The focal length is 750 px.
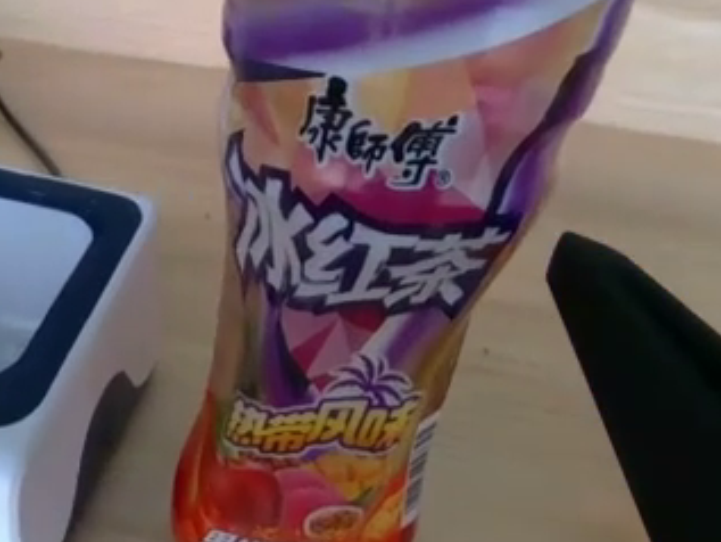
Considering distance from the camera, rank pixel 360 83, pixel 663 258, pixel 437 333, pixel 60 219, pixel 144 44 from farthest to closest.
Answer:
pixel 144 44
pixel 663 258
pixel 60 219
pixel 437 333
pixel 360 83

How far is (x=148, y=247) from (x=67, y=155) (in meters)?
0.196

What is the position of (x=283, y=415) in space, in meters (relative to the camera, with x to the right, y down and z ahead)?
(-0.016, 0.030, 0.154)

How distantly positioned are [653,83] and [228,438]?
1.443 feet

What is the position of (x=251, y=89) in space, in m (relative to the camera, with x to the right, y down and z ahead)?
(-0.018, -0.029, 0.120)

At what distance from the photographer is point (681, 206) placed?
45.9cm

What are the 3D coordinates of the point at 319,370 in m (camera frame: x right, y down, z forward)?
(-0.008, 0.019, 0.145)

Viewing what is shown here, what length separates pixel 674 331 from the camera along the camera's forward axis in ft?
0.356

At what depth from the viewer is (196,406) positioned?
0.257m

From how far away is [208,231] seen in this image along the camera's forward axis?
351 millimetres

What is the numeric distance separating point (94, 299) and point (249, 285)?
71 millimetres

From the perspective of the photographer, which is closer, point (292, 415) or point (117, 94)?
point (292, 415)

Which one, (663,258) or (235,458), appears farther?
(663,258)

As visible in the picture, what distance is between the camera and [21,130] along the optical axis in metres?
0.396

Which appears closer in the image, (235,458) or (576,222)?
(235,458)

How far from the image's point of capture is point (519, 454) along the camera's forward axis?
27.6 centimetres

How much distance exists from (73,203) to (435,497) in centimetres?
14.8

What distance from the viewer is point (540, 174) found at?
0.418 ft

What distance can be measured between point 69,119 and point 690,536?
0.403 m

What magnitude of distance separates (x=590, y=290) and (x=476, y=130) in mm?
30

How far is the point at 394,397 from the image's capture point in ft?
0.490

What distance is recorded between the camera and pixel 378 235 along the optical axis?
0.396 ft

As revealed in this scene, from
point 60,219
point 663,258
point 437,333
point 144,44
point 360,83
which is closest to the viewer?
point 360,83
